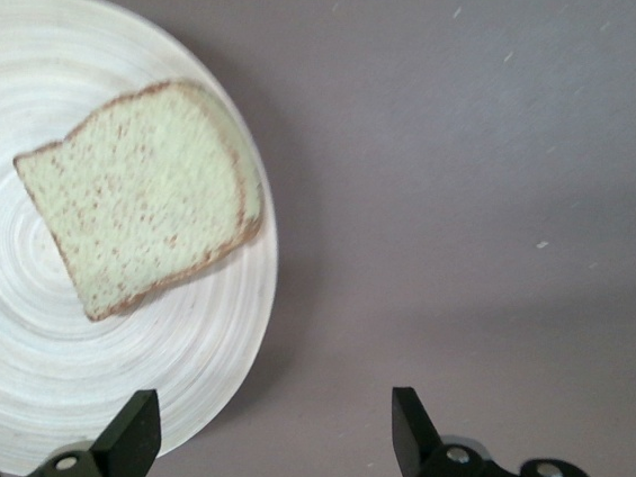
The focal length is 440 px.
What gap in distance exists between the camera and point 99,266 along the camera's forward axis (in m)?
0.27

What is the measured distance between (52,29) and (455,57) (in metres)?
0.24

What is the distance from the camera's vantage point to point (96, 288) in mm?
271

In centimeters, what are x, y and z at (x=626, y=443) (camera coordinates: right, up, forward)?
(20.6, -13.7, 29.5)

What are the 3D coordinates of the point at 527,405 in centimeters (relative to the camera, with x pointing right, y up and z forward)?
(14.1, -11.3, 29.6)

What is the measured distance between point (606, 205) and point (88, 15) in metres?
0.34

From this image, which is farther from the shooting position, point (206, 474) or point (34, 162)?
point (206, 474)

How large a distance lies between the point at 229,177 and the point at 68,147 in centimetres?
10.7

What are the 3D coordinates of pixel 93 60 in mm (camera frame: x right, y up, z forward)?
(-135, 108, 257)

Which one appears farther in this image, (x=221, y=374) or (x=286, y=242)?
(x=286, y=242)

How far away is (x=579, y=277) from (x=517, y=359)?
0.219 feet

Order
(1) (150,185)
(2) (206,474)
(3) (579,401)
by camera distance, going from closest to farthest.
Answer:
(1) (150,185)
(3) (579,401)
(2) (206,474)

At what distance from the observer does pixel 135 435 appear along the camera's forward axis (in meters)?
0.13

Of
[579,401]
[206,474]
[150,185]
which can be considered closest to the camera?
[150,185]

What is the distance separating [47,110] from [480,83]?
0.28 meters

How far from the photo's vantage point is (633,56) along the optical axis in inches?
10.71

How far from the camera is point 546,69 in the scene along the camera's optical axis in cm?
27.5

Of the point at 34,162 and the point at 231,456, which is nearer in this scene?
the point at 34,162

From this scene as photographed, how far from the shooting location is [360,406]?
0.30 meters

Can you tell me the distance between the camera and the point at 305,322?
0.982ft

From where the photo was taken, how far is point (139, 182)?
0.25 meters

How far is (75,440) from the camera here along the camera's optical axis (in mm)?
289

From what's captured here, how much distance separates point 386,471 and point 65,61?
1.123ft
